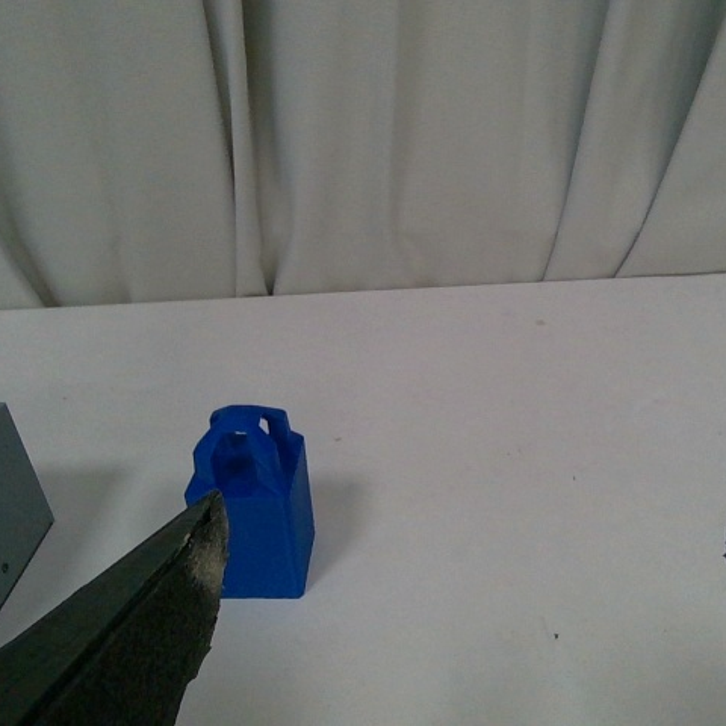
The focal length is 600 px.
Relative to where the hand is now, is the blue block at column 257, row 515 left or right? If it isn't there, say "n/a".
Left

